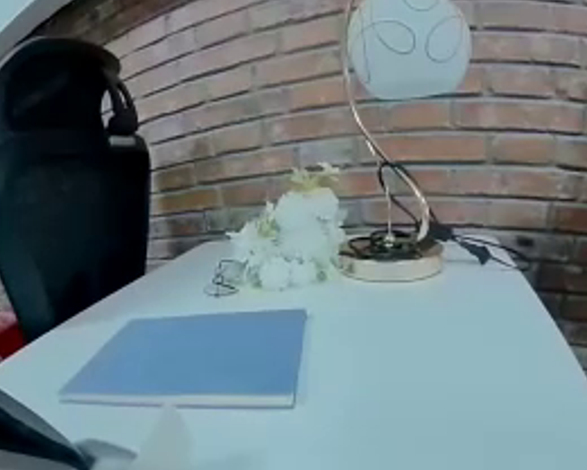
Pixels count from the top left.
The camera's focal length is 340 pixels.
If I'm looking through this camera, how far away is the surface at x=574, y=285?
About 586 millimetres
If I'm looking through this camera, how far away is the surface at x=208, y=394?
About 219 millimetres
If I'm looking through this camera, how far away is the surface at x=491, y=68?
About 572 millimetres
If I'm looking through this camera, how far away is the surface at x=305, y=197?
About 424 millimetres
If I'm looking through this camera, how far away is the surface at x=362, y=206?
About 700 millimetres
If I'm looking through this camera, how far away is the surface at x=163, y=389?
About 230 millimetres
